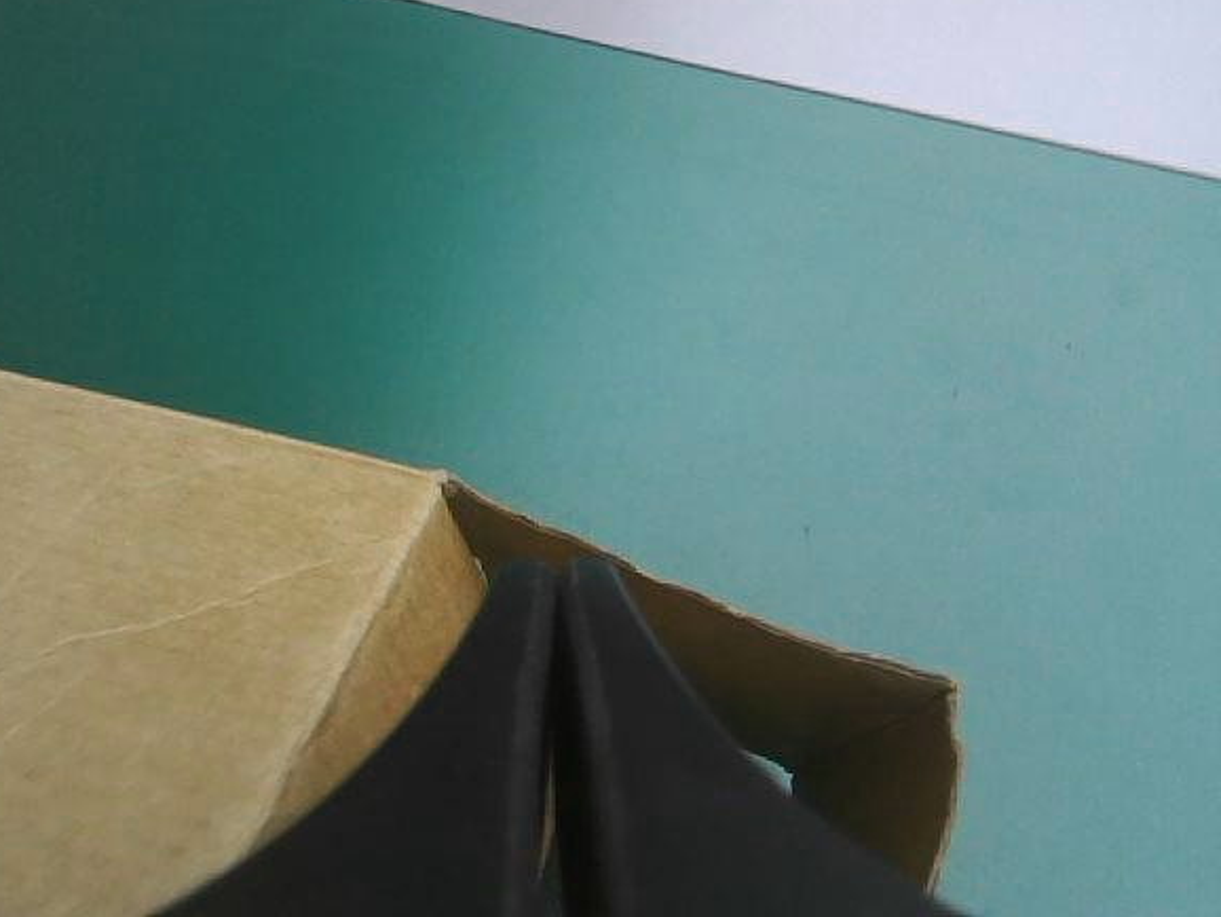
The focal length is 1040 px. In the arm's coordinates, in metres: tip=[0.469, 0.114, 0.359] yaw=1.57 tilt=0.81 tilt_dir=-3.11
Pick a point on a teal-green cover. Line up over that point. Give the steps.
Teal-green cover: pixel (871, 368)
Where the gripper would land: (563, 792)
Gap right in the image: about 0.128 m
Gap up in the image: about 0.166 m
Image right, in the arm's axes = (cos(yaw), sin(yaw)) = (cos(1.57), sin(1.57)) = (0.001, 1.000)
Image up, in the arm's axes = (-sin(yaw), cos(yaw)) = (-1.000, 0.001)
Move = gap right * image right + gap up * image up = 0.128 * (0.001, 1.000) + 0.166 * (-1.000, 0.001) = (-0.166, 0.128) m
New position = tip + move = (0.469, 0.114) + (-0.166, 0.128) = (0.303, 0.242) m
Length of the move = sqrt((-0.166)^2 + 0.128^2) = 0.210 m
Already lined up (within 0.02 m)? 0.210 >= 0.02, so no
